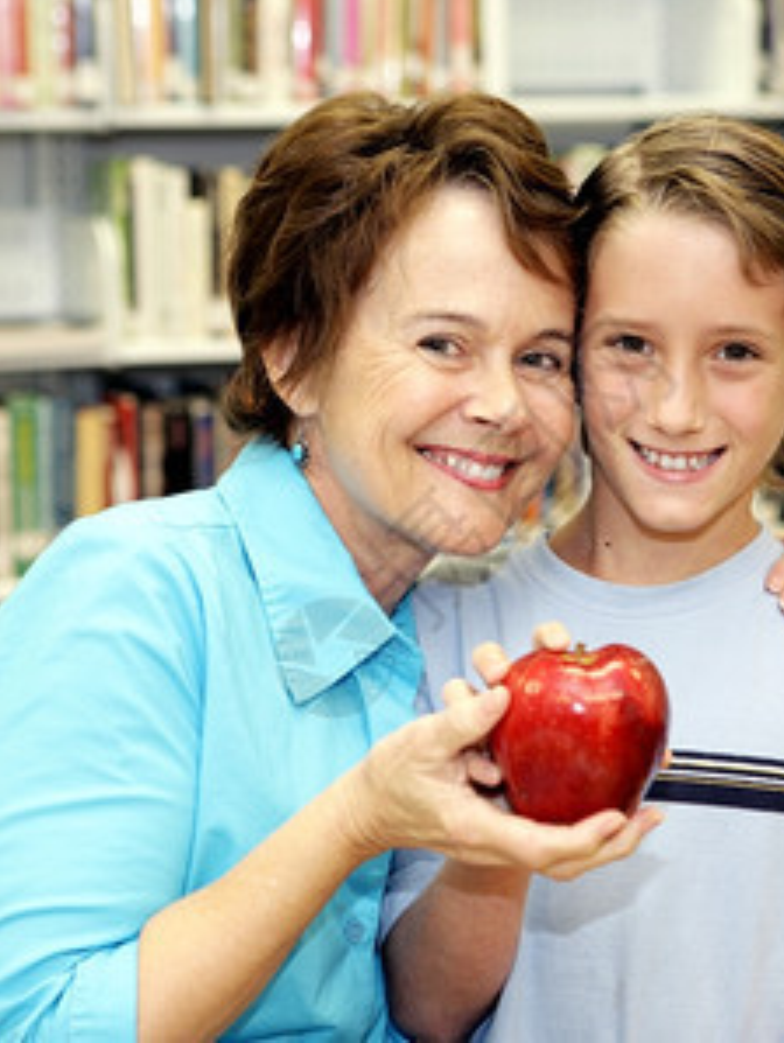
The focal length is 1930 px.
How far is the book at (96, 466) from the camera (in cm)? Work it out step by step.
Edge pixels: (94, 404), (91, 514)
Physical span ≈ 19.0 cm
Span in the image = √((94 - 91)² + (514 - 404)²) = 110 px
Distance = focal length × physical span / span in the image = 1930 × 19.0 / 110 = 333.4 cm
